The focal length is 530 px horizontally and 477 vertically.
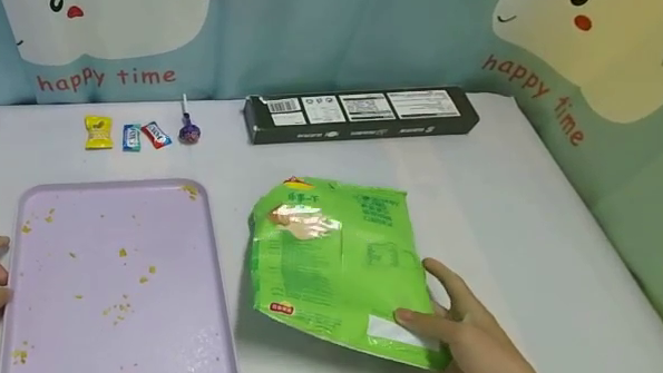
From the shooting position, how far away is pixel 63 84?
23.79 inches

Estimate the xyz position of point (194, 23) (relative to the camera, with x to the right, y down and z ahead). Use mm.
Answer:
(-152, -211, 595)

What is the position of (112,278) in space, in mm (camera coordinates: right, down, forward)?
(-216, 106, 508)

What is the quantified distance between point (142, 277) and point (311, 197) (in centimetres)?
20.2

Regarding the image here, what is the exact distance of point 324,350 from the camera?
0.54 m

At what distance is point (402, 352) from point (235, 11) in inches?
16.63

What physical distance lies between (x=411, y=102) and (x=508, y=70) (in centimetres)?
17.5

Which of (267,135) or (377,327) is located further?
(267,135)

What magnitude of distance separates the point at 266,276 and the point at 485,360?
17.8 cm

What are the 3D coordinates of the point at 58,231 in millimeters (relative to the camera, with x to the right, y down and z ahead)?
(-287, 56, 520)

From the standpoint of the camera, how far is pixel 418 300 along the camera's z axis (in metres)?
0.54

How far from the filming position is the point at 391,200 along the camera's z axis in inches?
25.32

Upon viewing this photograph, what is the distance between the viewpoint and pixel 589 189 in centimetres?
74.3

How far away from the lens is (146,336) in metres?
0.48

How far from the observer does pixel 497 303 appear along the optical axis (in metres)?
0.60

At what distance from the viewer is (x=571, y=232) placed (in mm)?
697

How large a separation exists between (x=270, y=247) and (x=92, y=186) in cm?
22.5

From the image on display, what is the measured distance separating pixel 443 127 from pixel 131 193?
401mm

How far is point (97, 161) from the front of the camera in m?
0.60
